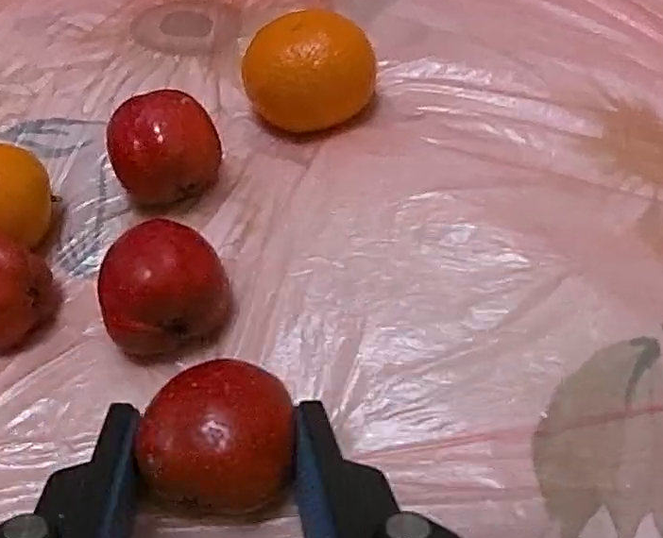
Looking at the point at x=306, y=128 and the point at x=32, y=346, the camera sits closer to the point at x=32, y=346.
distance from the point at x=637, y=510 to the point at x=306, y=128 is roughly 146 mm
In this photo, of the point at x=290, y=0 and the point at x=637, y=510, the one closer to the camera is the point at x=637, y=510.
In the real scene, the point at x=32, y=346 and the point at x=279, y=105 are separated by 105 mm, point to point.
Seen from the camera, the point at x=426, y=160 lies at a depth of 179 mm.
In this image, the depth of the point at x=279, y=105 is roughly 180 mm.
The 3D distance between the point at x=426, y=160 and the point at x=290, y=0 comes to 122 mm.
